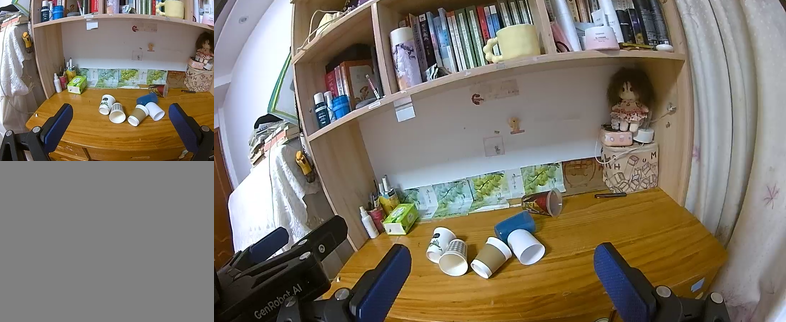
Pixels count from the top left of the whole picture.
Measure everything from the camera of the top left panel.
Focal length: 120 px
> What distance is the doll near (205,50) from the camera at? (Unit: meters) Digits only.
0.631
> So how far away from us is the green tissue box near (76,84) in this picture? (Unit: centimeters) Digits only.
68.6
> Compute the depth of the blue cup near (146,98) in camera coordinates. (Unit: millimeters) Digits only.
572
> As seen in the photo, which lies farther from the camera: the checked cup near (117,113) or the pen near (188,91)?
pen
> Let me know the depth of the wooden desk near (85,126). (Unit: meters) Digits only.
0.460
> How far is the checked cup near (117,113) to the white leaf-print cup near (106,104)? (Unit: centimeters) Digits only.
7.8
